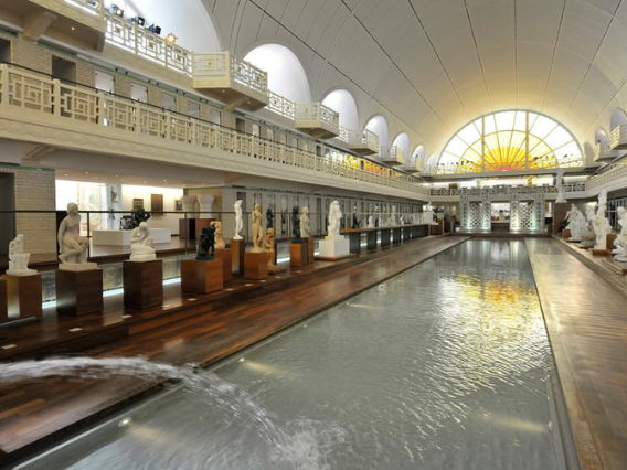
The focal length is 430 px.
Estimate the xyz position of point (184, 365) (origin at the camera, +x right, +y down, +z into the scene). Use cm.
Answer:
(-146, 148, 470)

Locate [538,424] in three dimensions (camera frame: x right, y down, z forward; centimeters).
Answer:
(186, 159, 388)

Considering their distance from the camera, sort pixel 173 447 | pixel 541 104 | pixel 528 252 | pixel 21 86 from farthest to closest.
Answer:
1. pixel 541 104
2. pixel 528 252
3. pixel 21 86
4. pixel 173 447

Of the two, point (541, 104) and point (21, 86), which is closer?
point (21, 86)

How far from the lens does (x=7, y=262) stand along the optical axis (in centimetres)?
801

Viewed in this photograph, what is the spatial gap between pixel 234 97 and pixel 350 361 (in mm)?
13538

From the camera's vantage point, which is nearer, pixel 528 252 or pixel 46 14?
pixel 46 14

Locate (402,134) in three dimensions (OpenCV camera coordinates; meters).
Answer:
(8.25, -9.63, 42.37)

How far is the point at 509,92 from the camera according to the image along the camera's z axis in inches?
1798

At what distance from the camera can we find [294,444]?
3353 millimetres

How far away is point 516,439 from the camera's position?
3607 mm

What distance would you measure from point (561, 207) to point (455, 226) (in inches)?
503

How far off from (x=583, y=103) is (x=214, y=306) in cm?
4223

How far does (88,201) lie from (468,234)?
2834 centimetres

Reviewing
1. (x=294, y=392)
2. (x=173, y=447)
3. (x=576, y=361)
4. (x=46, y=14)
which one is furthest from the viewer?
(x=46, y=14)

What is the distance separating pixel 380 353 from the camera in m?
5.64

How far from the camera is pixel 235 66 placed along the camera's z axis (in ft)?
52.6

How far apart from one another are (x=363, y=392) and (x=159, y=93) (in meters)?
13.1

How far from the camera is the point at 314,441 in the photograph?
134 inches

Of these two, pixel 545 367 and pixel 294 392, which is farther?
pixel 545 367

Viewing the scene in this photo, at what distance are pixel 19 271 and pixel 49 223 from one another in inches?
230

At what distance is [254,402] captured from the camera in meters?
4.04

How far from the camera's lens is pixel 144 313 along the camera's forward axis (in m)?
6.36
